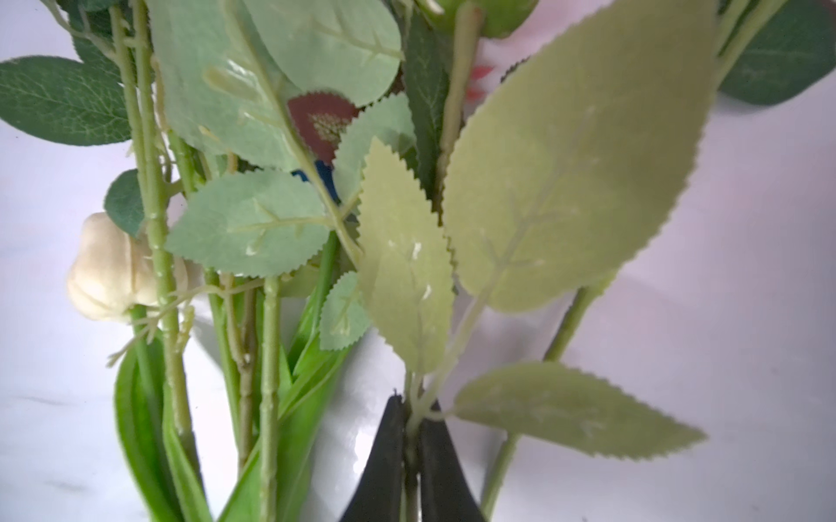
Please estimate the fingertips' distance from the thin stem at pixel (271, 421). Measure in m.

0.043

